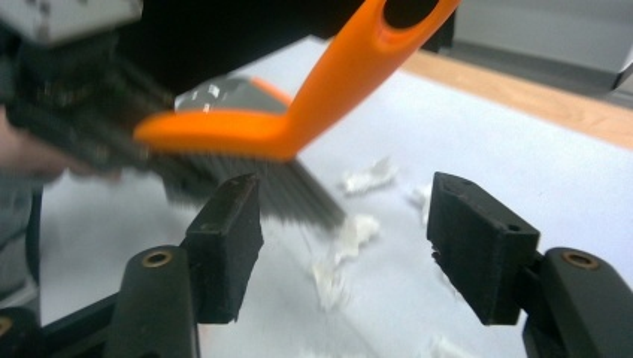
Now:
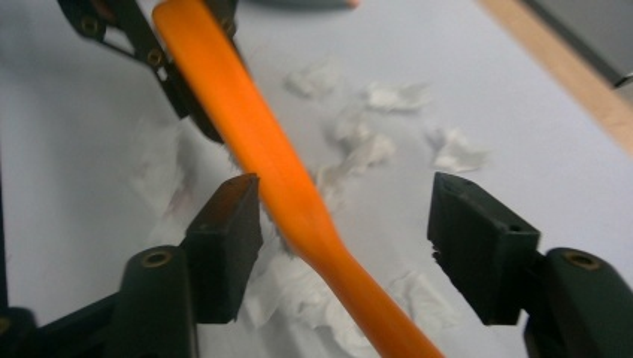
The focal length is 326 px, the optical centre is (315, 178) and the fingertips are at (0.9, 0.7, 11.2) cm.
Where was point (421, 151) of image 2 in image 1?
[408, 215]
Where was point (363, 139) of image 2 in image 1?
[344, 224]
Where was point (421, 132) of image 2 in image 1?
[403, 198]
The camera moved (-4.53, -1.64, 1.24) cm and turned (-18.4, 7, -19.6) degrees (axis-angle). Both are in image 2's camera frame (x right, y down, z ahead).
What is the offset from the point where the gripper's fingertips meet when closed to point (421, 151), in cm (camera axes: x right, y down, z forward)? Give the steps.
Match in image 1: (408, 215)
Lens distortion: small
Without the rotation = (408, 215) rotated by (18.4, -7, 19.6) degrees = (367, 134)
Shift in x = 367 - 421 = -54 px
Pixels from centre = 367 - 315 = 52 px
Depth = (focal length · move right - pixels from centre · move ahead) / shift = (326 · (-4.53) - 52 · 1.24) / (-54) = (-1476.78 - 64.48) / (-54) = -1541.26 / (-54) = 28.5 cm
Right of the camera = (x - centre x) · depth / focal length = (421 - 315) · 28.5 / 326 = 9.3 cm
Down from the camera = (y - centre y) · depth / focal length = (151 - 178) · 28.5 / 326 = -2.4 cm
From the fingertips = (right, down, depth) - fingertips = (9.3, -2.4, 28.5) - (0.9, 0.7, 11.2) = (8.4, -3.1, 17.3) cm
Would closing now pinch that exact spot? no
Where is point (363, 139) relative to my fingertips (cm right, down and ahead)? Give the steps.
Match in image 1: (344, 224)
Lens distortion: small
Without the rotation = (344, 224) rotated by (18.4, -7, 19.6) degrees = (305, 121)
Shift in x = 305 - 363 = -58 px
Pixels from centre = 305 - 315 = -10 px
Depth = (focal length · move right - pixels from centre · move ahead) / shift = (326 · (-4.53) - (-10) · 1.24) / (-58) = (-1476.78 - (-12.4)) / (-58) = -1464.38 / (-58) = 25.2 cm
Right of the camera = (x - centre x) · depth / focal length = (363 - 315) · 25.2 / 326 = 3.7 cm
Down from the camera = (y - centre y) · depth / focal length = (139 - 178) · 25.2 / 326 = -3.0 cm
From the fingertips = (right, down, depth) - fingertips = (3.7, -3.0, 25.2) - (0.9, 0.7, 11.2) = (2.8, -3.7, 14.0) cm
Would closing now pinch that exact spot? no
